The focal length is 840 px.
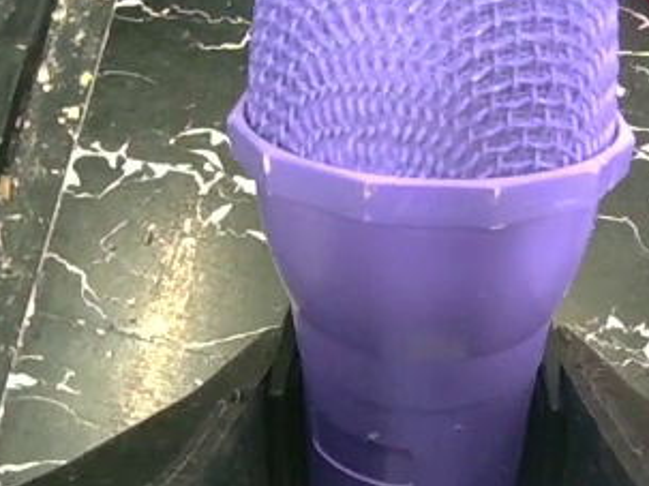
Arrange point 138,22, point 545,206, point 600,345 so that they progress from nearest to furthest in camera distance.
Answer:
point 545,206, point 600,345, point 138,22

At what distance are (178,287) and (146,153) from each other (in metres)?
0.07

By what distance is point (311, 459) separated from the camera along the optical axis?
0.13 m

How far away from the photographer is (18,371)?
42.4 cm

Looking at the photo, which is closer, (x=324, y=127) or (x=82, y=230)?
(x=324, y=127)

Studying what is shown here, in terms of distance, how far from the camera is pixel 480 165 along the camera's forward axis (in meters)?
0.09

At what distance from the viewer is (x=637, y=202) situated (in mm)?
410

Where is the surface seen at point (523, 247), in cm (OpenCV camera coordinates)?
(2.3, 0.0, 9.5)

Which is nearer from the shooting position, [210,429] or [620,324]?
[210,429]

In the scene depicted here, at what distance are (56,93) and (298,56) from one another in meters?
0.37

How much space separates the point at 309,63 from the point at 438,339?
3.6 centimetres

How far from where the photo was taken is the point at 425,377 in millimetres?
107

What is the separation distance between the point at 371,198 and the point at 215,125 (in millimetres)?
343

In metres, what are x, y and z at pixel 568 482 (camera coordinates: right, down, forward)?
(0.033, 0.033, 0.111)

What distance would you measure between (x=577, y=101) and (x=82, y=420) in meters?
0.37

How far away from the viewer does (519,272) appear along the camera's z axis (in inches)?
3.84

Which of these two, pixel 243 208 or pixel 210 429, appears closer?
pixel 210 429

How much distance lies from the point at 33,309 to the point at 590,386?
36.2 cm

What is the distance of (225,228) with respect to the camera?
0.42 m

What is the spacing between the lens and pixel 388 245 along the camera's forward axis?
0.10 meters

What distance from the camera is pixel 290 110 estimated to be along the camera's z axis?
3.86 inches

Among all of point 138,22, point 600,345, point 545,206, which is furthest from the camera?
point 138,22

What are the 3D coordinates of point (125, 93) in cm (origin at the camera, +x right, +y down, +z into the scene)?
(-9.8, -7.5, 43.1)
